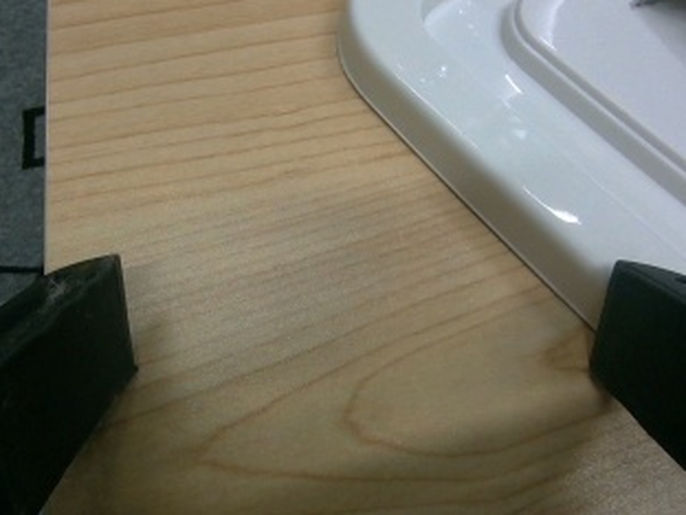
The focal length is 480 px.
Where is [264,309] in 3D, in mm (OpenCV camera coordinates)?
(-17, 11, 102)

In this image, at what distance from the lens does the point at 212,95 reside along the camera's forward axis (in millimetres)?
126

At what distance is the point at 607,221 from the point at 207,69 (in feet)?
0.347

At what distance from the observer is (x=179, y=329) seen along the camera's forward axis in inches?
3.91

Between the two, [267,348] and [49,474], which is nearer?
[49,474]

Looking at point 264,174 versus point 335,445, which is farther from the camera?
point 264,174

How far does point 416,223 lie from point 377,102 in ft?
0.112

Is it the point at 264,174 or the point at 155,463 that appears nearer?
the point at 155,463

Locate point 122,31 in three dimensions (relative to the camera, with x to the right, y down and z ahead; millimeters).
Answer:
(-64, -65, 135)

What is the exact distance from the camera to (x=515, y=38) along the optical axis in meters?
0.128

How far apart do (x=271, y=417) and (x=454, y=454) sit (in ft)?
0.117

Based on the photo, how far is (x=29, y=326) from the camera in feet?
0.197

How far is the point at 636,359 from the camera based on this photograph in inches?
3.06

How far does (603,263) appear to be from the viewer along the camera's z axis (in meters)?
0.096

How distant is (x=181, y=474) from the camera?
88 mm

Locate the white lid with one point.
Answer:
[555, 128]

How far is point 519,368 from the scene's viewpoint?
0.100 m

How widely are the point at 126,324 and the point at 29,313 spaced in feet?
0.063
